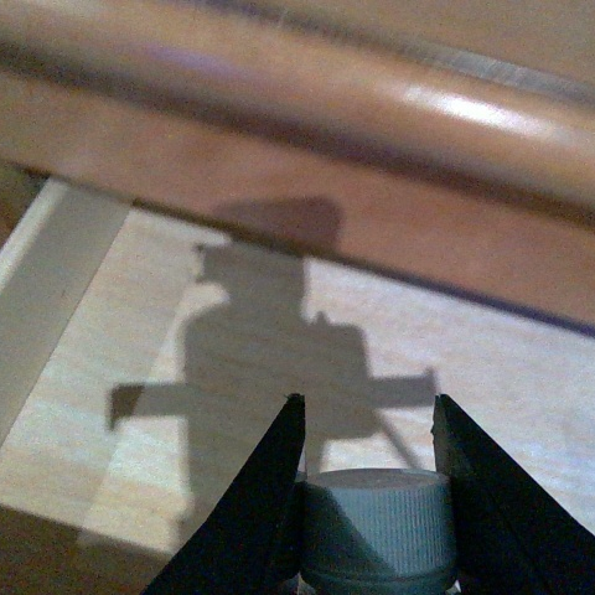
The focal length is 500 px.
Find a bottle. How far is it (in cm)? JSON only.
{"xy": [374, 527], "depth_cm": 7.4}
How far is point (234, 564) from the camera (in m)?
0.060
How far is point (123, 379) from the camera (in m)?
0.284
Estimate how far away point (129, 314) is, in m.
0.303
